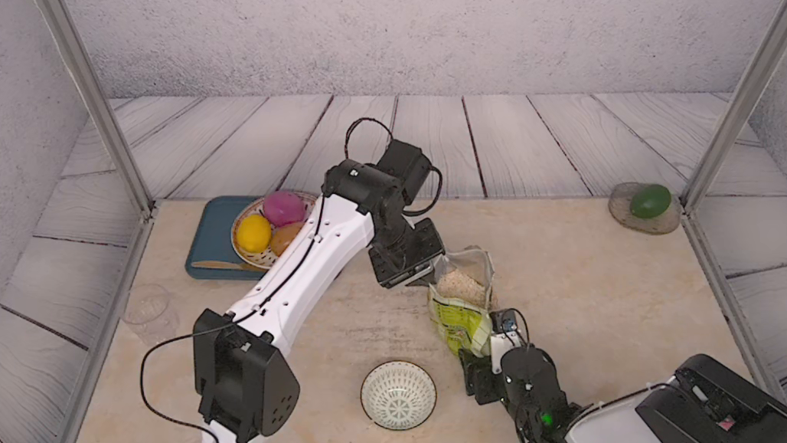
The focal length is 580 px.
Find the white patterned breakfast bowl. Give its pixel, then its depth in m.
(396, 395), 0.940 m
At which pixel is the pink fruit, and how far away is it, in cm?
(282, 208), 113.1 cm
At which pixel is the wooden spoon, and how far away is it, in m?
(200, 263), 1.129 m
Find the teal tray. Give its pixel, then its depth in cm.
(211, 240), 116.0 cm
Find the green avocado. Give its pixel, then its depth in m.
(651, 201), 1.181 m
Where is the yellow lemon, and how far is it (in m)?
(253, 232), 1.112 m
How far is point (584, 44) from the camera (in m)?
1.001
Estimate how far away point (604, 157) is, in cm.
118.9
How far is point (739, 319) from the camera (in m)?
1.095
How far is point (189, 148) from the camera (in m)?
1.173
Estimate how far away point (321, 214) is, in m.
0.620
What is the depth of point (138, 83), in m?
1.059
